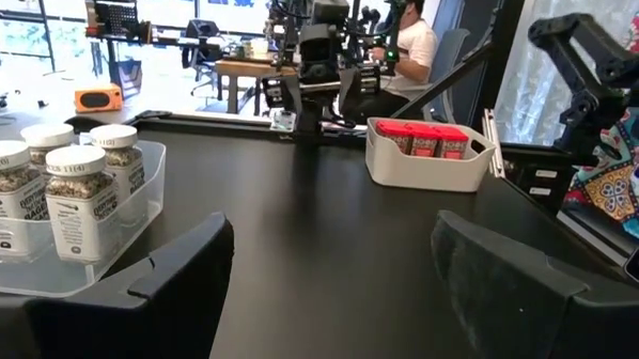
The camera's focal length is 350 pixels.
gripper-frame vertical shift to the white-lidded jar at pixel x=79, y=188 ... Down: 0.055 m.
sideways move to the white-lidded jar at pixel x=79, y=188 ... Left: 0.192 m.
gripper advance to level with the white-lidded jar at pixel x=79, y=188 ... 0.163 m.
